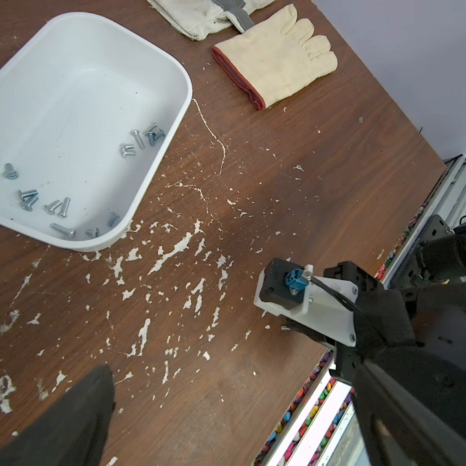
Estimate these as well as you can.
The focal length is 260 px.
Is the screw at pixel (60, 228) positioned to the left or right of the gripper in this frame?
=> Left, that's it.
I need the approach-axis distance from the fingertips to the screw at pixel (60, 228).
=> About 183 millimetres.
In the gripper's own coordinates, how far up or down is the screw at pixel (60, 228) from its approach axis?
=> Move 35 millimetres down.
